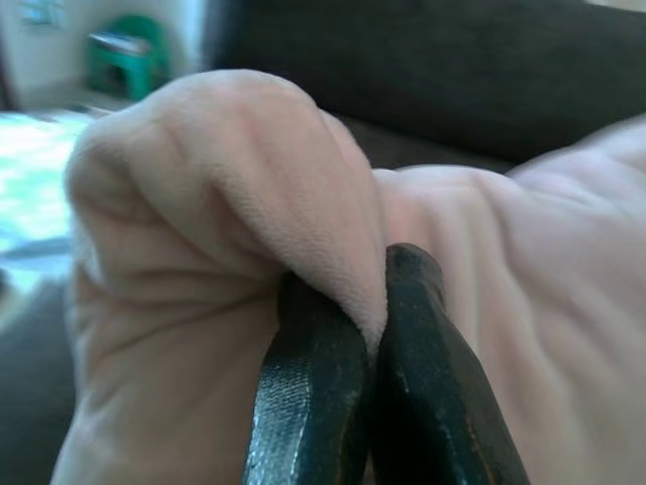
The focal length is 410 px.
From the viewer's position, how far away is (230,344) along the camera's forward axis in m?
0.099

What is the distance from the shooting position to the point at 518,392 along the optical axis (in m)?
0.088

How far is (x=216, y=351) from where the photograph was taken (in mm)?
100

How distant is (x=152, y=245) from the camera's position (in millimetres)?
83

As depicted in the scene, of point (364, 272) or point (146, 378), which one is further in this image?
point (146, 378)

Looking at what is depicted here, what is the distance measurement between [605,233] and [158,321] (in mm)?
117

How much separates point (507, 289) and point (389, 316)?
2.10 inches

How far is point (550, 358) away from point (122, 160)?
0.101m

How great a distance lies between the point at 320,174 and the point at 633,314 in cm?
8.8

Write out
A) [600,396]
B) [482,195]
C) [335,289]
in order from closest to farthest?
[335,289] < [600,396] < [482,195]

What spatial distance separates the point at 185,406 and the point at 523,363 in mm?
80

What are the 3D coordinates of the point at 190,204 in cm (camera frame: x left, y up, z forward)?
(2.3, 0.6, 7.1)

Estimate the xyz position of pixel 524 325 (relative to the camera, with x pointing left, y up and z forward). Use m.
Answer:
(-0.048, -0.020, 0.097)

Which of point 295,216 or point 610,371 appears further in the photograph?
point 610,371

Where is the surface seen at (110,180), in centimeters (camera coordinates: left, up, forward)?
(4.0, 1.1, 7.6)

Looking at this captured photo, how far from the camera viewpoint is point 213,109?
0.070 m

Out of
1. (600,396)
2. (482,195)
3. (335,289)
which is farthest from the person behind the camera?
(482,195)

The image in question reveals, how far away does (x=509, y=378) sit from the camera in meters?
0.090

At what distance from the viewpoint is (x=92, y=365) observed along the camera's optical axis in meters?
0.101

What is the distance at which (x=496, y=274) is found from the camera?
10.5cm

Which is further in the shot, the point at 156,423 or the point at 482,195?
the point at 482,195

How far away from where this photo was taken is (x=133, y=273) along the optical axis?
87 mm

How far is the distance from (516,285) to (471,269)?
1.3cm
